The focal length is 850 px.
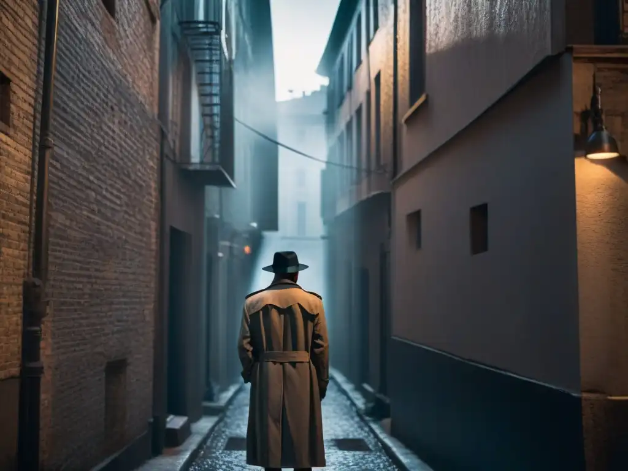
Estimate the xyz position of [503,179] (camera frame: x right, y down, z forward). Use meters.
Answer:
(1.60, -0.47, 7.13)

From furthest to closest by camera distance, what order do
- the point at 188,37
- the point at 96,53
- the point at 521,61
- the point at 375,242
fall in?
1. the point at 375,242
2. the point at 188,37
3. the point at 96,53
4. the point at 521,61

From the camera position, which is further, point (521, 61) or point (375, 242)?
point (375, 242)

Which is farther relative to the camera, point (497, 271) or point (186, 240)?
point (186, 240)

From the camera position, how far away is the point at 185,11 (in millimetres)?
12680

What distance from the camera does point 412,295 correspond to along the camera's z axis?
11070 mm

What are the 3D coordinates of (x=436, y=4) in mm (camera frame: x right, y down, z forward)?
(1422, -2671, 9805)

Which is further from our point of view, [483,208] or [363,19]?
[363,19]

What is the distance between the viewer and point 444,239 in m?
9.31

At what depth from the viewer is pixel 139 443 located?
9.71 metres

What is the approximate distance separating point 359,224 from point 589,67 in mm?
13209

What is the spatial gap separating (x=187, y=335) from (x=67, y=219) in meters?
6.22

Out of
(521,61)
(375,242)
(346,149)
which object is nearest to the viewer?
(521,61)

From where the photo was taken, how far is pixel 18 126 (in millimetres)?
5980

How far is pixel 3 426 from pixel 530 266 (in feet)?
13.0

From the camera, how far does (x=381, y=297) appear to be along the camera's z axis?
15734 mm

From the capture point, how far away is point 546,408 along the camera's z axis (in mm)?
5980

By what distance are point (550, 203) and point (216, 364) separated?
12004 mm

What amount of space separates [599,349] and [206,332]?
11362 mm

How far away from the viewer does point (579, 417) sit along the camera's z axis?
5434 mm

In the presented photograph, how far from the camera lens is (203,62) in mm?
13078

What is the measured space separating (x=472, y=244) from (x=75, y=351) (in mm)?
3847

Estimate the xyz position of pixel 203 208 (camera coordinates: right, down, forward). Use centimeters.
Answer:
(-184, -46, 1420)
